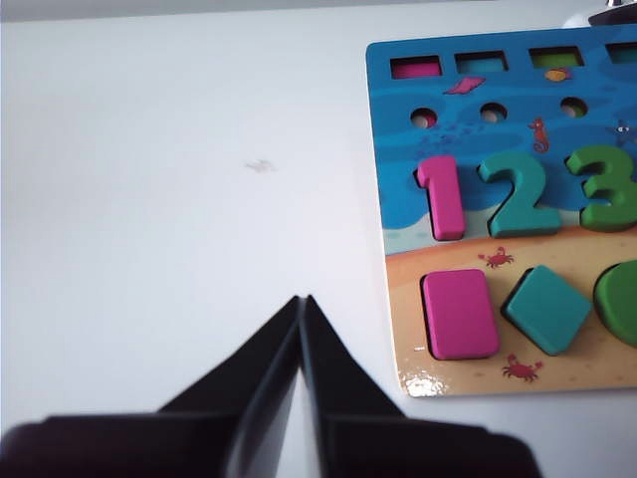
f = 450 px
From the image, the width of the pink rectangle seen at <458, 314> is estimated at 3 cm.
